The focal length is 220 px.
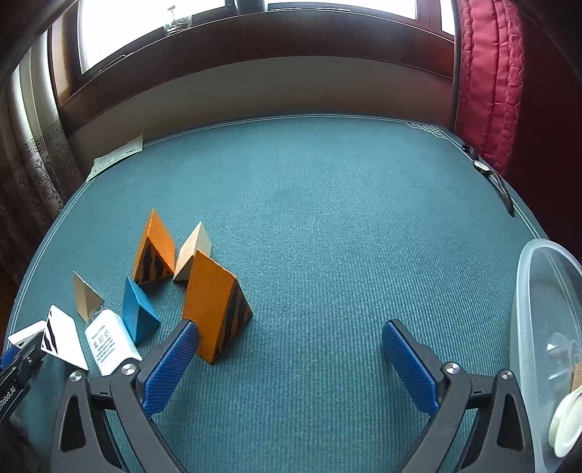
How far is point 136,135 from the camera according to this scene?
1.293ft

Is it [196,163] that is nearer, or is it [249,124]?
[196,163]

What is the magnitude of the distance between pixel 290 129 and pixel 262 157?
0.326 feet

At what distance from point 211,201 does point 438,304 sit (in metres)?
0.209

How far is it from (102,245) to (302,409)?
0.789 feet

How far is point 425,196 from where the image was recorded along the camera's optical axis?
0.193 meters

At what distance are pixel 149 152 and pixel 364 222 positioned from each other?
0.386 metres

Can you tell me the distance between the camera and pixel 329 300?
5.23 inches

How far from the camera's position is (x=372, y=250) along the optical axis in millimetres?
155

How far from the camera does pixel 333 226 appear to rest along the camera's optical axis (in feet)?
0.561

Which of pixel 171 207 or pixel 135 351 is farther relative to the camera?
pixel 171 207

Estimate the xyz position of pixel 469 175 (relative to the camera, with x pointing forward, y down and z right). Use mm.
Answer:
(225, -112, 247)

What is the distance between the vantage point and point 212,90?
13.84 inches

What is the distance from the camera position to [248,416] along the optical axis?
9.3 cm

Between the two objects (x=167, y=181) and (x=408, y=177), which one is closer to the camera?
(x=408, y=177)

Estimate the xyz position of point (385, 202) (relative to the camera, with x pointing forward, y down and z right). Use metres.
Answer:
(0.187, -0.048, 0.084)

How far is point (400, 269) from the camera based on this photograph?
143 mm
